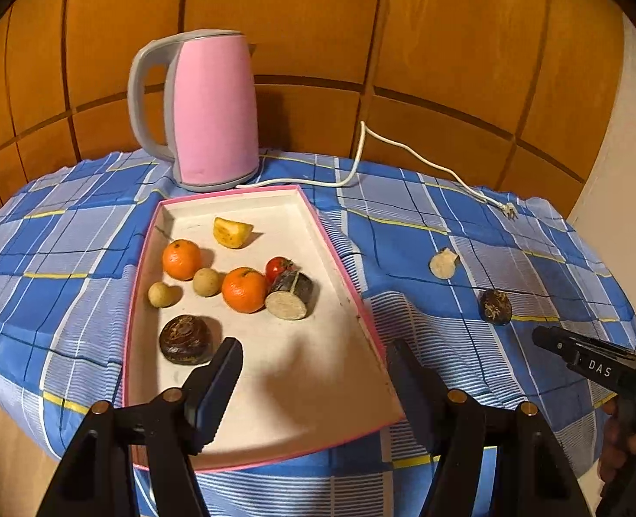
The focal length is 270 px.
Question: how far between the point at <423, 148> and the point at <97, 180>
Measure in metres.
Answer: Roughly 0.704 metres.

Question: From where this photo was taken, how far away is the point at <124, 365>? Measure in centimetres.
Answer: Approximately 14.0 centimetres.

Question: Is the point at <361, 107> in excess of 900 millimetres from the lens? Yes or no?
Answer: No

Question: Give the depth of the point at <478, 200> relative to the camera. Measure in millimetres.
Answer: Looks like 494 millimetres.

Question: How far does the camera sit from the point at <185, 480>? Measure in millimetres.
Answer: Close to 39 millimetres.

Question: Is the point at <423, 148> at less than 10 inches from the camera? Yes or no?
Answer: No

